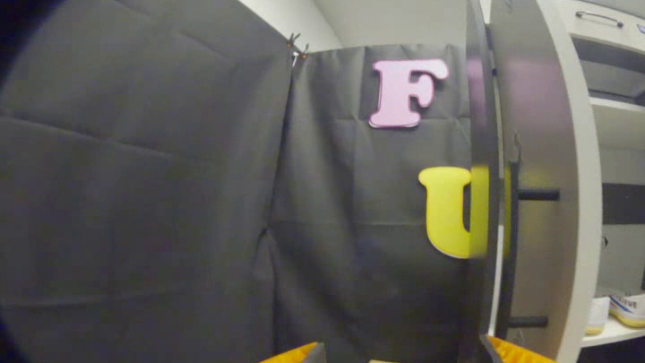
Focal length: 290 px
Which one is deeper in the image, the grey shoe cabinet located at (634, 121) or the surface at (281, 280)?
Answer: The surface at (281, 280)
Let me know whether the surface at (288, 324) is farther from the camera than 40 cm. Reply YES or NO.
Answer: YES
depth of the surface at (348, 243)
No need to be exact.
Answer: About 91 cm
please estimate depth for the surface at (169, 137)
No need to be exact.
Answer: About 65 cm
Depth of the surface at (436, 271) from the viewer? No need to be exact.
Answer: About 78 cm
